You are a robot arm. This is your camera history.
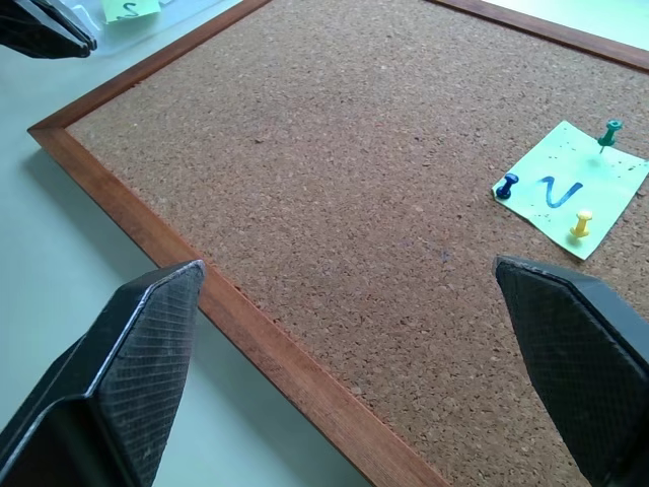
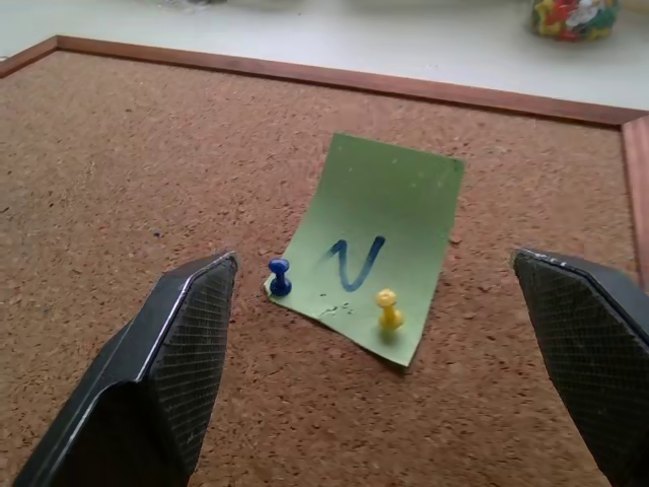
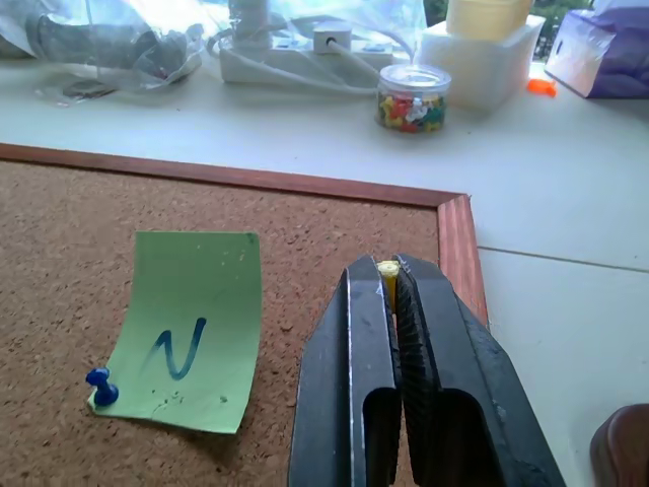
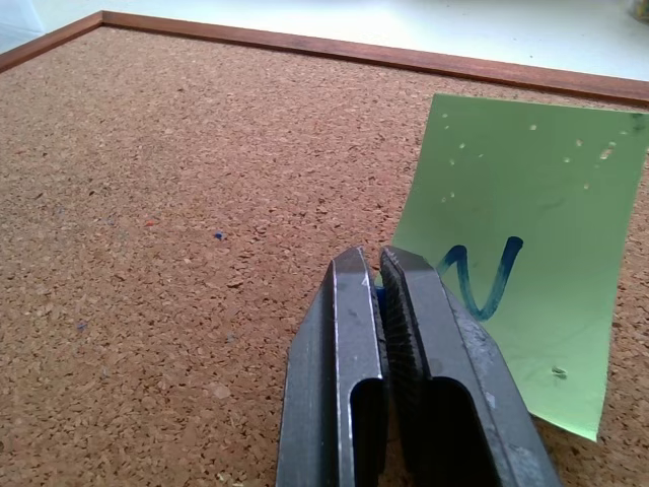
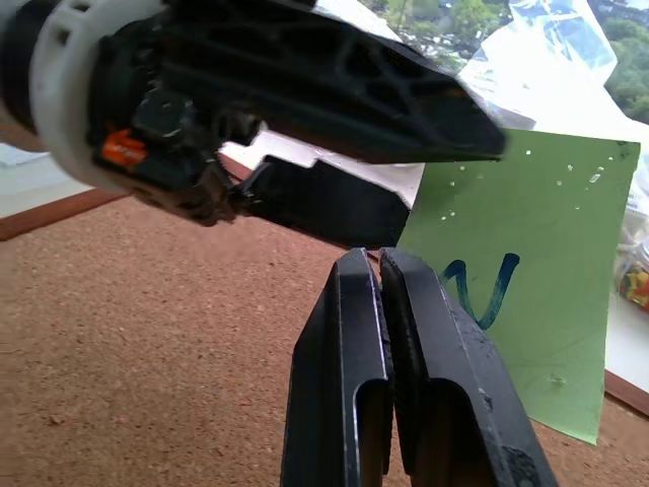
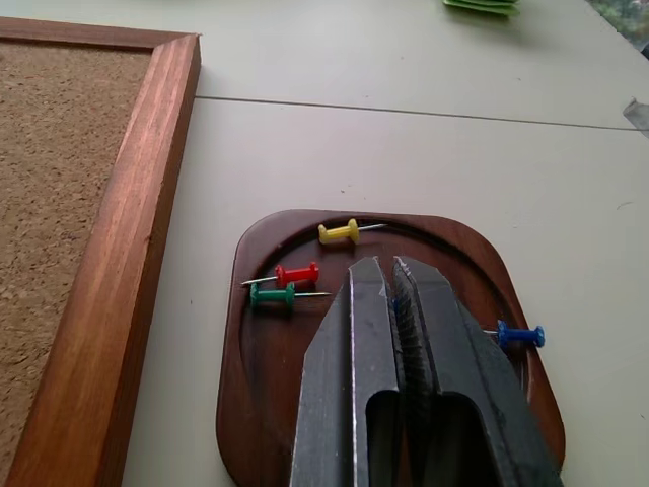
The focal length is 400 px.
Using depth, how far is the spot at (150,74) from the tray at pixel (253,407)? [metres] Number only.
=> 0.151
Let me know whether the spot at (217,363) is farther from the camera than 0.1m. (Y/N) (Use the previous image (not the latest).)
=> Y
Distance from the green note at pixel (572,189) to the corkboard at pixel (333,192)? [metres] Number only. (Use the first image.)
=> 0.119
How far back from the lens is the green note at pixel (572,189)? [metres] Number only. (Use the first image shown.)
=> 0.195
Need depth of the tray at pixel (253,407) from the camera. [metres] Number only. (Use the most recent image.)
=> 0.107
